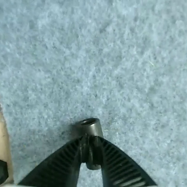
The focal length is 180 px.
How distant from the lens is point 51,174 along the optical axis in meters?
0.080

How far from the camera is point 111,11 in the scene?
10.6 cm

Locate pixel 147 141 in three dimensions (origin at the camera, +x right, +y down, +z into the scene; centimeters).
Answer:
(4.1, 3.7, 13.3)

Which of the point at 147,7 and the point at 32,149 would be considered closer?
the point at 147,7

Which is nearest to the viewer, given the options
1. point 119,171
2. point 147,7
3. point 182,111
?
point 119,171

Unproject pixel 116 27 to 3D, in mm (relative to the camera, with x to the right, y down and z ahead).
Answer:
(14, -41, 109)

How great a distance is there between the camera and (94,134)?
112mm

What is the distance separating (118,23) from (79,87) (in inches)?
1.91

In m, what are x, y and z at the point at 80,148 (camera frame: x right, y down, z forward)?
(-0.007, 0.032, 0.104)

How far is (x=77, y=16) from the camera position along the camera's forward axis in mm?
107

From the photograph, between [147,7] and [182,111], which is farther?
[182,111]

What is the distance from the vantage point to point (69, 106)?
12.5cm

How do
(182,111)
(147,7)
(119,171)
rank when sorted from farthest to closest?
(182,111)
(147,7)
(119,171)

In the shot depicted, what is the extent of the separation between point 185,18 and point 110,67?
5.5 cm

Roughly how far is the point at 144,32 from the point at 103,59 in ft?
0.099

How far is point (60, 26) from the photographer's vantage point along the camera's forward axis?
10.9 cm

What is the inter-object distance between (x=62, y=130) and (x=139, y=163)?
0.067 metres

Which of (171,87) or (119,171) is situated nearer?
(119,171)

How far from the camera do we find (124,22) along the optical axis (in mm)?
108

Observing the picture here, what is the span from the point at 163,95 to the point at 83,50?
0.063 m

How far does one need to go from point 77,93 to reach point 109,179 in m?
0.060

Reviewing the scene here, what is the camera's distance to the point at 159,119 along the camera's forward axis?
0.127 m

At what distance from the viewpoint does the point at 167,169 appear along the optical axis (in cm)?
14.1
